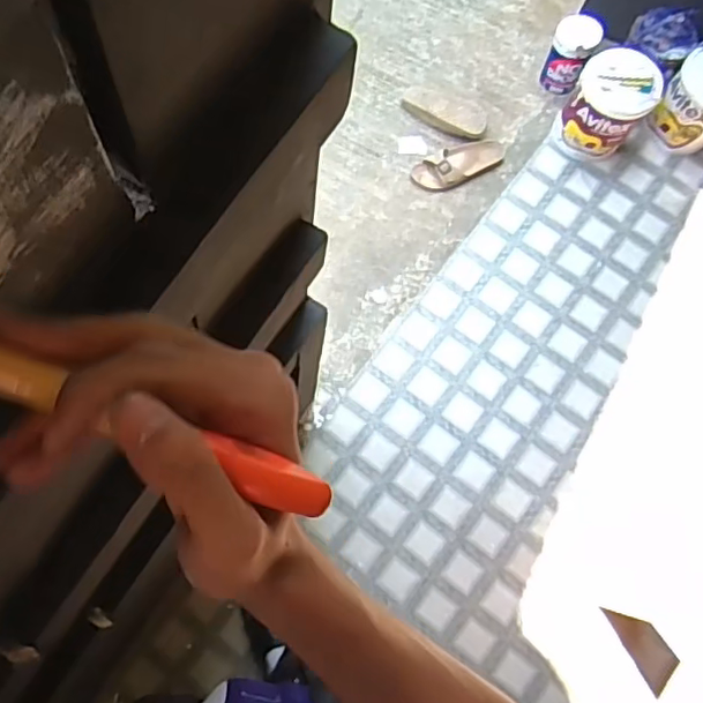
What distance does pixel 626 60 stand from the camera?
1646 millimetres

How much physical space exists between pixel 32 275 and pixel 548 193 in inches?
65.10

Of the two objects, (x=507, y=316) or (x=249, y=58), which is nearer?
(x=249, y=58)

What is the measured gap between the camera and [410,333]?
163.0 cm

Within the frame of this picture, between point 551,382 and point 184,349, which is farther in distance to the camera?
point 551,382

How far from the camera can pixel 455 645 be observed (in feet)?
4.551

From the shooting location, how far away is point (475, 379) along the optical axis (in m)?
1.609

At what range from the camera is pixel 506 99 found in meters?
1.888

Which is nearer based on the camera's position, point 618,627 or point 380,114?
point 618,627

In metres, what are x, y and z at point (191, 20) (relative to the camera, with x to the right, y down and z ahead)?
(-0.084, -0.171, 0.336)

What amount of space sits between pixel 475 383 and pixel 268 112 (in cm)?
126.1

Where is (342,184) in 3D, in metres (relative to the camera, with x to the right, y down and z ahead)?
(-0.033, -0.445, 1.763)

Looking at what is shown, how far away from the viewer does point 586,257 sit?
5.737 feet

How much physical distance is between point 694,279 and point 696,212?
171mm

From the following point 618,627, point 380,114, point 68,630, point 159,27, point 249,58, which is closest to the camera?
point 159,27

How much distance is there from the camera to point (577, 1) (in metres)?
2.045

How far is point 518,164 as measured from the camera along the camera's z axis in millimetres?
1829

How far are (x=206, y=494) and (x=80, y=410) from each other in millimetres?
47

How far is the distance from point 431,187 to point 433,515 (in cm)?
85.4

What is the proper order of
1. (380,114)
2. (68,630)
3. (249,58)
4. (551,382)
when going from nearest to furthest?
1. (249,58)
2. (68,630)
3. (551,382)
4. (380,114)

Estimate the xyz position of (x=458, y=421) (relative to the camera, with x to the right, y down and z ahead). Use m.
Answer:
(0.247, 0.170, 1.568)

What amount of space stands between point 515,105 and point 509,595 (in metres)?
1.287

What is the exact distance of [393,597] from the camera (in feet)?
4.671
